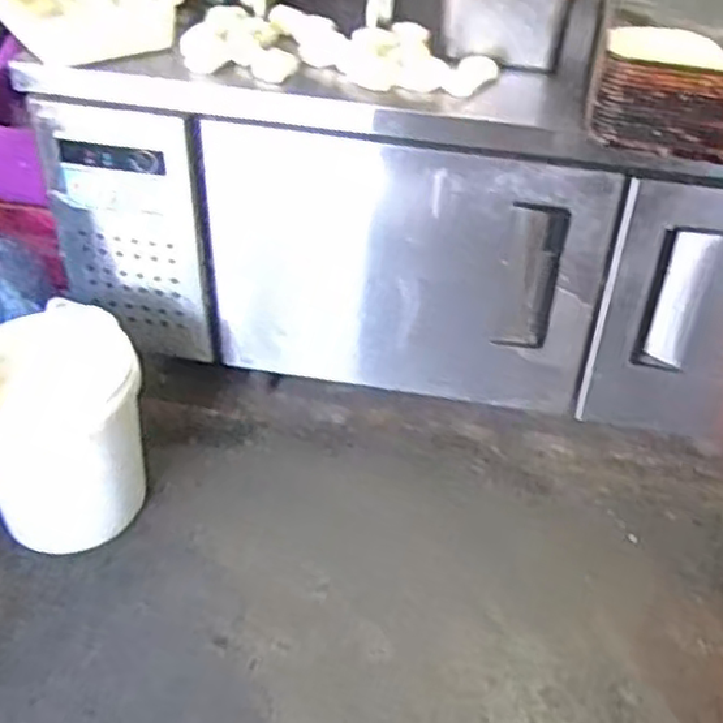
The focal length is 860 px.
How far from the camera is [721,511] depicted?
1784 millimetres

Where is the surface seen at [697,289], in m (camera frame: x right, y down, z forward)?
(0.620, -0.132, 1.551)

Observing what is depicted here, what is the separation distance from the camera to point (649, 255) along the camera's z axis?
4.972ft

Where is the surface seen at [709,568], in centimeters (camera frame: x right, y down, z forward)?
(70.0, 41.6, 172.2)

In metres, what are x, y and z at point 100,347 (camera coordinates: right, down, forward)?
(-0.465, -0.028, 1.585)

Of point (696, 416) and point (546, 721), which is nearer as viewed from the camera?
point (546, 721)

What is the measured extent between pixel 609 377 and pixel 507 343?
216mm

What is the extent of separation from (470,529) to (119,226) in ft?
3.015

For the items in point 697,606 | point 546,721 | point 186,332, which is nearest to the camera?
point 546,721

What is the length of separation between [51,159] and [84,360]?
39.0 centimetres

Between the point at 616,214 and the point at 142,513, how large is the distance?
1.080 metres

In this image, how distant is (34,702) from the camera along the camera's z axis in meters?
1.434

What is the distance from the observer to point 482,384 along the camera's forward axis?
175.1 centimetres

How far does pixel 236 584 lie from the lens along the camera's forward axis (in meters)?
1.665

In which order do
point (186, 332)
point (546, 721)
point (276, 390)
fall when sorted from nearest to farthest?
point (546, 721)
point (186, 332)
point (276, 390)

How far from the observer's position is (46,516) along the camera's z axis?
1.656 metres

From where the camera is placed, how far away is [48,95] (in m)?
1.585

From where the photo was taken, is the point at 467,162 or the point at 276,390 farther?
the point at 276,390

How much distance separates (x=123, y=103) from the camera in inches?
60.80

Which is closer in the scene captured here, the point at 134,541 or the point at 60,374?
the point at 60,374

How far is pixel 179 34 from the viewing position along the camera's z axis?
1.580m

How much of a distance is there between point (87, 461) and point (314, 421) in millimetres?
559

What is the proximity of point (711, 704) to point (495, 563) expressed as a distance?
0.442 m
